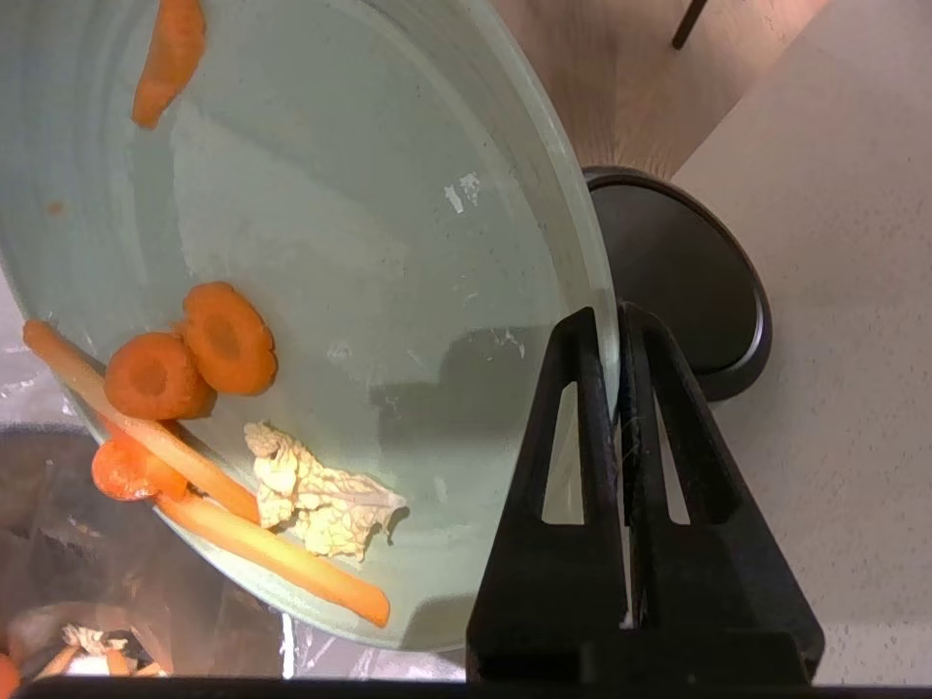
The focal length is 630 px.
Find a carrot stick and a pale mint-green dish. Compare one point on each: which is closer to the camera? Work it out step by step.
Carrot stick: at (226, 530), depth ≈ 19.1 cm
Pale mint-green dish: at (350, 178), depth ≈ 16.0 cm
Depths: 16.0 < 19.1
Closer to the camera: pale mint-green dish
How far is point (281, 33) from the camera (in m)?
0.152
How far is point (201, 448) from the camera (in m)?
0.204
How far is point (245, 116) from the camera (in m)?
0.164
